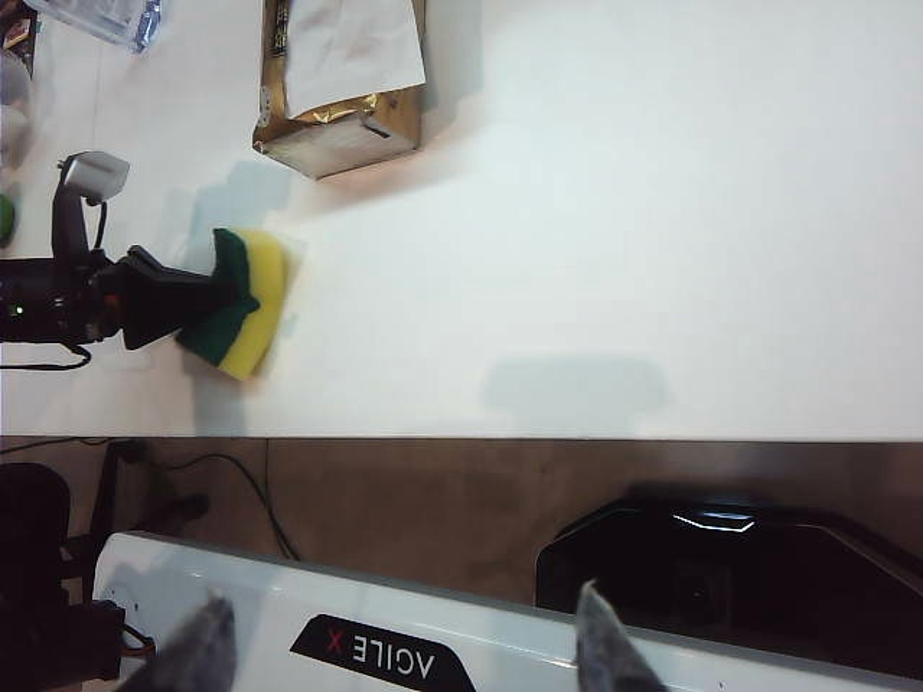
To line the box at (335,137) up with the gripper, the robot's other arm would have to move it in this image to the right.
In camera directions, the box at (335,137) must be moved to the sponge at (232,338) by 3.5 inches to the left, 4.7 inches down and 3.1 inches forward.
